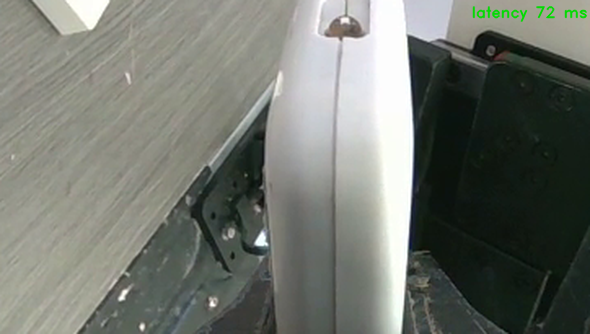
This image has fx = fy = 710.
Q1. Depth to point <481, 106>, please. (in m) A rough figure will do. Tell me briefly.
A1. Looks like 0.17 m.

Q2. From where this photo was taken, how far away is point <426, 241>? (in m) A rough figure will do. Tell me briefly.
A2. Depth: 0.19 m.

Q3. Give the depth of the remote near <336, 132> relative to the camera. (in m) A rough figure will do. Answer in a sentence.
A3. The remote near <336, 132> sits about 0.07 m away.

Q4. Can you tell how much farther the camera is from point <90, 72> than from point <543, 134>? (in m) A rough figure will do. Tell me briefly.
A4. About 0.29 m.

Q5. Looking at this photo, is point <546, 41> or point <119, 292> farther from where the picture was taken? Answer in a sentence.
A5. The farther one is point <119, 292>.

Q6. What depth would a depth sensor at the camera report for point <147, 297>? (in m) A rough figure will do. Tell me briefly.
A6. Approximately 0.48 m.

